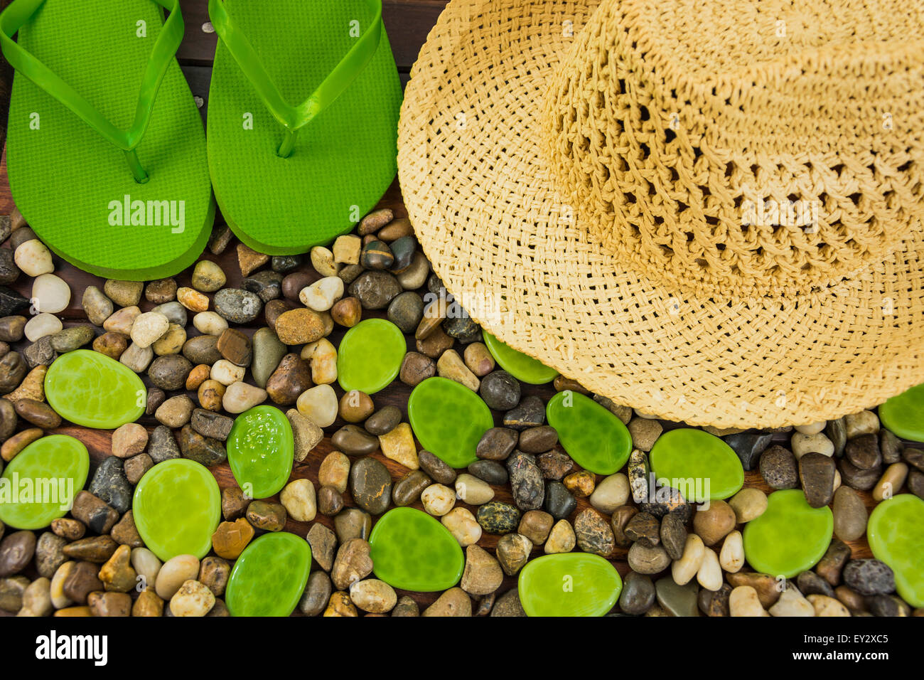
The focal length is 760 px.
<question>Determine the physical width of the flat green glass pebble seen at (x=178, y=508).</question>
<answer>0.046 m</answer>
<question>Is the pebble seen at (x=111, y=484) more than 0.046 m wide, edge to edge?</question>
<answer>no</answer>
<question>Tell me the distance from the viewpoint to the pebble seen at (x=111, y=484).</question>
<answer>0.400 m</answer>
